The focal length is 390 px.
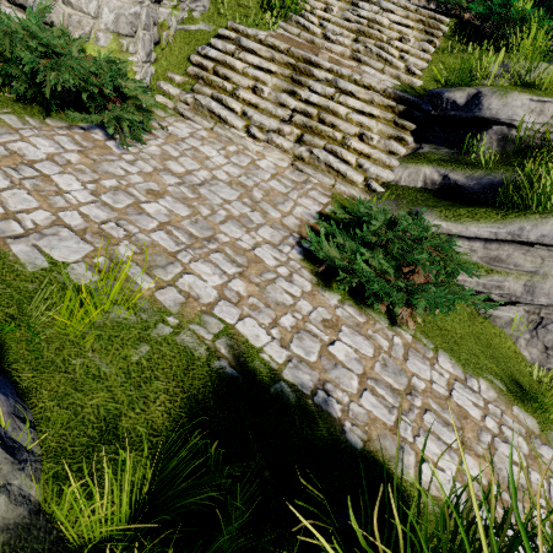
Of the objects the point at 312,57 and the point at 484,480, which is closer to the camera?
the point at 484,480

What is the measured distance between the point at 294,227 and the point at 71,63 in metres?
3.81

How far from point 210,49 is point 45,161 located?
17.3ft

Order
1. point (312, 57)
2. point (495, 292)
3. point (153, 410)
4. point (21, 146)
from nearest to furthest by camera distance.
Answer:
point (153, 410) → point (21, 146) → point (495, 292) → point (312, 57)

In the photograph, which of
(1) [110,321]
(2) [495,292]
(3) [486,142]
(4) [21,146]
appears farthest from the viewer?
(3) [486,142]

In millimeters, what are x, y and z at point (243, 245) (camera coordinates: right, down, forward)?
(-436, -401, 4971)

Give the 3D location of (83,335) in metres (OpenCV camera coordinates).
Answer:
(-1.51, 0.45, 2.97)

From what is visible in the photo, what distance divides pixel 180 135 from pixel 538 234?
564cm

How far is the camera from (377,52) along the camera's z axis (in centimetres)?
965

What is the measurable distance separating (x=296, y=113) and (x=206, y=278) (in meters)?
5.05

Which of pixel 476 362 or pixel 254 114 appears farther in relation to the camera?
pixel 254 114

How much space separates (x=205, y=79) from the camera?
25.3 feet

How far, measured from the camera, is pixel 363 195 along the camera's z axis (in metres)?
7.02

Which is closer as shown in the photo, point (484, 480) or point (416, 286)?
point (484, 480)

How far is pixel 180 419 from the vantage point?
2.84 metres

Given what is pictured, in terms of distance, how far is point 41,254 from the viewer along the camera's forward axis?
3373mm

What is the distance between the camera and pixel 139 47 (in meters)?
6.33

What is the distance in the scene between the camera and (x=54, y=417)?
95.3 inches

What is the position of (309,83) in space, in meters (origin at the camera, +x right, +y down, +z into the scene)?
(0.67, -4.00, 8.00)

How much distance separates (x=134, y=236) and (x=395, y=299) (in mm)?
3131

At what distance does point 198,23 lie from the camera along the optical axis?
8529 millimetres

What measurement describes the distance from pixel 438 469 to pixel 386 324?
178 cm

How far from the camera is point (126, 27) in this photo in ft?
19.7
